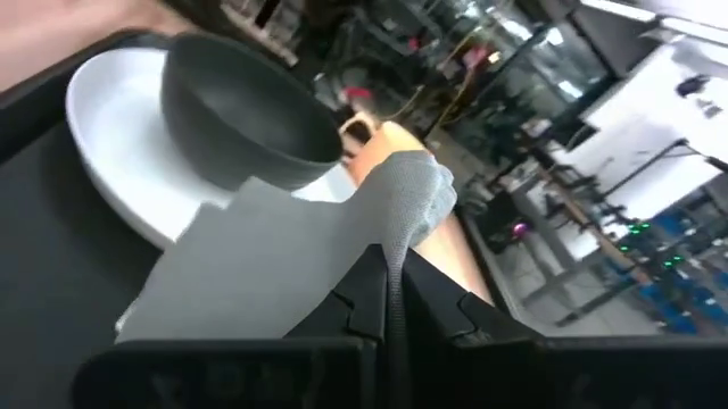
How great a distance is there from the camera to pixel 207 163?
0.839ft

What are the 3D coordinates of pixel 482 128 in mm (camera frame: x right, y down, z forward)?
(1439, -865, 4364)

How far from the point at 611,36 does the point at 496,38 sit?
1.19 m

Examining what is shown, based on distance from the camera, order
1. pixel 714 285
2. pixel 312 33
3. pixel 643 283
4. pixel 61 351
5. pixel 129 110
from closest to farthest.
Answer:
1. pixel 61 351
2. pixel 129 110
3. pixel 312 33
4. pixel 643 283
5. pixel 714 285

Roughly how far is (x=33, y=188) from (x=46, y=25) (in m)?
0.19

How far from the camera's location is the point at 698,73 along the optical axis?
341.1cm

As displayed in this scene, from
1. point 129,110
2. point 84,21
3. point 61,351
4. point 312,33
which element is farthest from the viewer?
point 312,33

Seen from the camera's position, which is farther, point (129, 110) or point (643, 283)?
point (643, 283)

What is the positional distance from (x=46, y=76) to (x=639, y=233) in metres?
4.26

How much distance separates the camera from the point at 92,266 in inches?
7.72

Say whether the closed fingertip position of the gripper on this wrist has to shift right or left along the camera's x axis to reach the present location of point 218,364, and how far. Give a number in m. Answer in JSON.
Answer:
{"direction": "left", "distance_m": 0.024}

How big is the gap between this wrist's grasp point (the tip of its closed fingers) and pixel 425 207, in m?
0.02

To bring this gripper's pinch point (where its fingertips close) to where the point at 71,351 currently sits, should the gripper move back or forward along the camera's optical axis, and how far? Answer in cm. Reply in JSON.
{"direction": "forward", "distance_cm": 5.6}

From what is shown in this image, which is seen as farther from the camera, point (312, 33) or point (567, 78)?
point (567, 78)

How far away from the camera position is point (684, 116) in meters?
3.46

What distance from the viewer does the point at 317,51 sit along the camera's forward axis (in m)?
0.53

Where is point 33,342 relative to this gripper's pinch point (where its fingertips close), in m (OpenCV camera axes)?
(-0.152, 0.042, 0.050)

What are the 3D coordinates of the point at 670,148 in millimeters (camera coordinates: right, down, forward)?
(2928, -510, 3464)

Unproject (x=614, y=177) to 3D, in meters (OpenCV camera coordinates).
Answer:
(2.511, -0.242, 3.630)

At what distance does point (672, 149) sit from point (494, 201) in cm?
174.6

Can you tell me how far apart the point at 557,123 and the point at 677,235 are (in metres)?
1.54

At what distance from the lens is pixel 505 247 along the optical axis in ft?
11.30

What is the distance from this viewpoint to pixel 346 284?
0.08 m

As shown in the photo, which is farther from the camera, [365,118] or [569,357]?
[365,118]

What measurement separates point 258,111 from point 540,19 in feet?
14.73

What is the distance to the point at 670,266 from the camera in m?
3.54

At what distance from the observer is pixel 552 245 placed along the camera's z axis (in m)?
3.11
